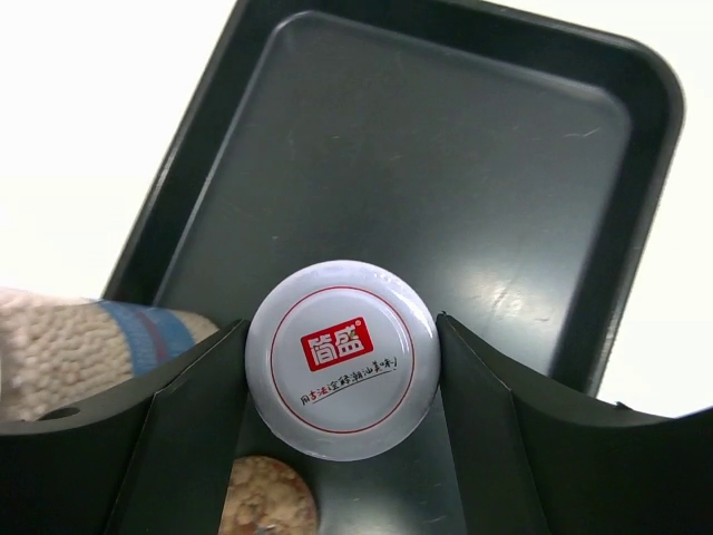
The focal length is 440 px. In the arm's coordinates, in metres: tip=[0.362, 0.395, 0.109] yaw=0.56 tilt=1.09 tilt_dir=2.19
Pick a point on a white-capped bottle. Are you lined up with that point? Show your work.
White-capped bottle: at (343, 361)
Where the gripper would land if lowered straight down: (343, 328)
Offset right in the picture ≈ 0.002 m
Offset up in the picture ≈ -0.012 m
Picture right, in the arm's axes = (cos(yaw), sin(yaw)) = (cos(0.56), sin(0.56)) = (0.847, 0.531)
Picture up, in the arm's axes = (-sin(yaw), cos(yaw)) = (-0.531, 0.847)
Move = offset right × picture right + offset up × picture up = 0.002 × (0.847, 0.531) + (-0.012) × (-0.531, 0.847) = (0.008, -0.009) m
Target = tip + move = (0.362, 0.395) + (0.008, -0.009) = (0.370, 0.386) m
Length of the move = √(0.008² + (-0.009)²) = 0.012 m
Lined up (within 0.02 m)? 0.012 < 0.02, so yes
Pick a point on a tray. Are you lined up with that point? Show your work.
Tray: at (447, 166)
Where the gripper would land if lowered straight down: (343, 328)
Offset right in the picture ≈ 0.045 m
Offset up in the picture ≈ 0.093 m
Picture right, in the arm's axes = (cos(yaw), sin(yaw)) = (cos(0.56), sin(0.56)) = (0.847, 0.531)
Picture up, in the arm's axes = (-sin(yaw), cos(yaw)) = (-0.531, 0.847)
Move = offset right × picture right + offset up × picture up = 0.045 × (0.847, 0.531) + 0.093 × (-0.531, 0.847) = (-0.011, 0.103) m
Target = tip + move = (0.362, 0.395) + (-0.011, 0.103) = (0.351, 0.498) m
Length of the move = √((-0.011)² + 0.103²) = 0.104 m
Lined up (within 0.02 m)? 0.104 ≥ 0.02, so no
